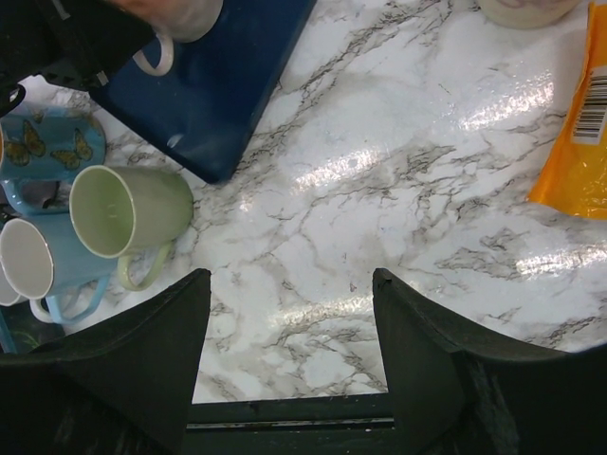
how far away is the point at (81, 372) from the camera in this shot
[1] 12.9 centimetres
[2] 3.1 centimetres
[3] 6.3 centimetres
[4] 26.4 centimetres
[3]
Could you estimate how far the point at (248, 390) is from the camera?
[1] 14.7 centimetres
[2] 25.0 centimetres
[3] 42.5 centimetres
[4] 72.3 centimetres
[3]
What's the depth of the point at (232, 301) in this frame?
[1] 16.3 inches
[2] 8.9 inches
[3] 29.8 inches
[1]
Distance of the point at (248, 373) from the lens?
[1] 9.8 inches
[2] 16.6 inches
[2]
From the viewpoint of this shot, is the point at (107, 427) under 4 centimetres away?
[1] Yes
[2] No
[2]
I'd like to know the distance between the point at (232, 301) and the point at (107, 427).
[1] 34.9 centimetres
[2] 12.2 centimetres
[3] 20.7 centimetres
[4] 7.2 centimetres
[1]
